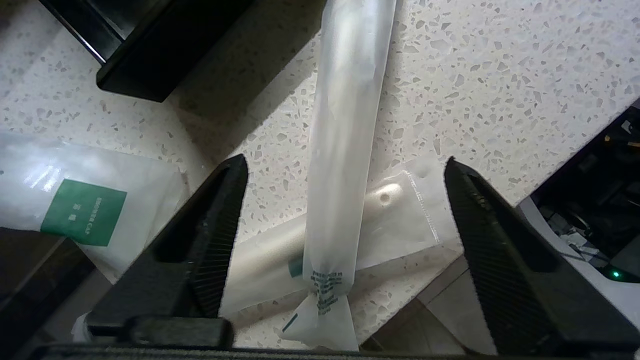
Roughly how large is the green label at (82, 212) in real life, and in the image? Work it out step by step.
Actual span: about 2.7 cm
Edge pixels: (74, 241), (92, 184)
Span in the image = sqrt((92 - 74)^2 + (241 - 184)^2) = 60 px
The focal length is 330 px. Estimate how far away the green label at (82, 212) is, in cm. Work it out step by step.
Depth = focal length * actual span / span in the image = 330 * 2.7 / 60 = 14.9 cm
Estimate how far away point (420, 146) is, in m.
0.164
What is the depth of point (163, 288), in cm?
7.0
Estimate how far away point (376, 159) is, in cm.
16.7
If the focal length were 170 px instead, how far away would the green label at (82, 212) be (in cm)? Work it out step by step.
Depth = focal length * actual span / span in the image = 170 * 2.7 / 60 = 7.7 cm
